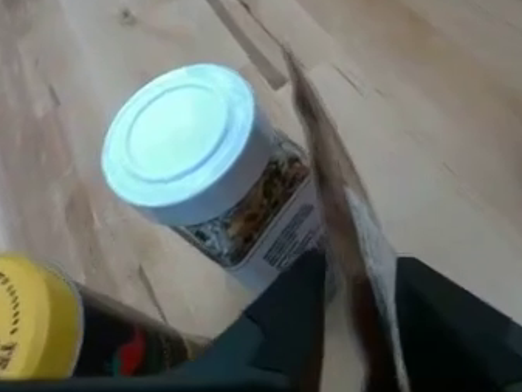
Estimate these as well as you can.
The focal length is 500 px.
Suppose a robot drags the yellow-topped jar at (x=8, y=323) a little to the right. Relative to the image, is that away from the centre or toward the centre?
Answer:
Toward the centre
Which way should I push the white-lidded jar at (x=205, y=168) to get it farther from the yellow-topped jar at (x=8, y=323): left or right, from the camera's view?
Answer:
Right
